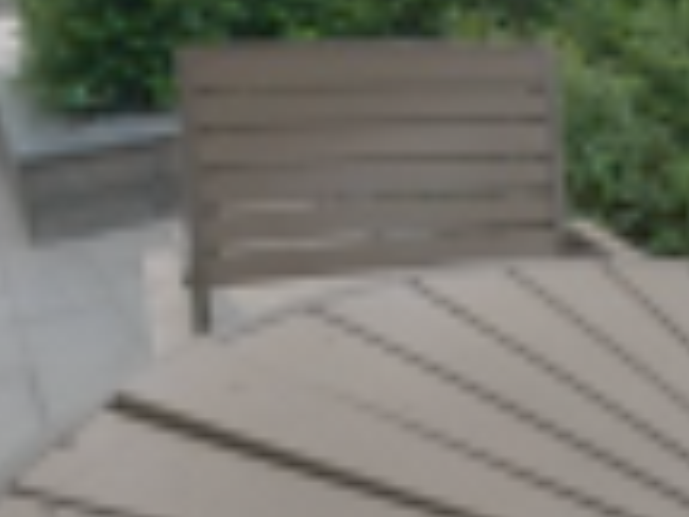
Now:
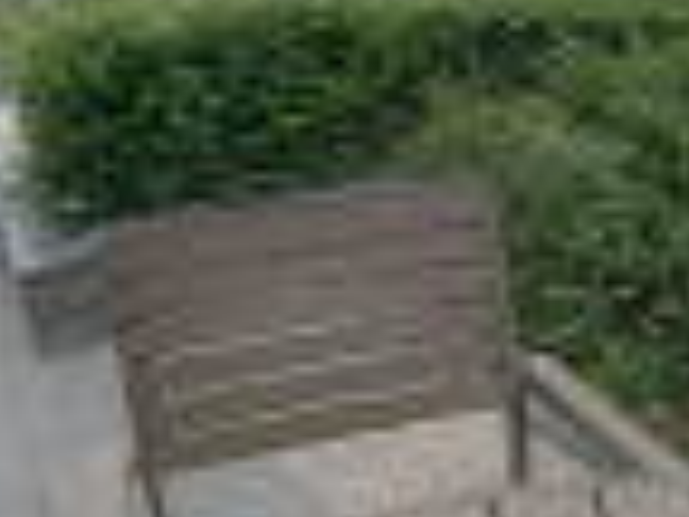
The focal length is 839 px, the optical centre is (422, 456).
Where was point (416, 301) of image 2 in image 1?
[475, 150]
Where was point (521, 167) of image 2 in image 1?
hidden
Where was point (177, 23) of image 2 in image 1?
out of view
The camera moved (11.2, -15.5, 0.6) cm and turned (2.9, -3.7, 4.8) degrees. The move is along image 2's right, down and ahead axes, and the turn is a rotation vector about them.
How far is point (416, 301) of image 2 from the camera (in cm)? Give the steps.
Match in image 1: (475, 150)
Lens distortion: too large to triangulate
Estimated depth ≈ 103.9 cm
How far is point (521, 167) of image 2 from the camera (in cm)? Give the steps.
Match in image 1: hidden, so can't triangulate
Estimated depth ≈ 246.9 cm
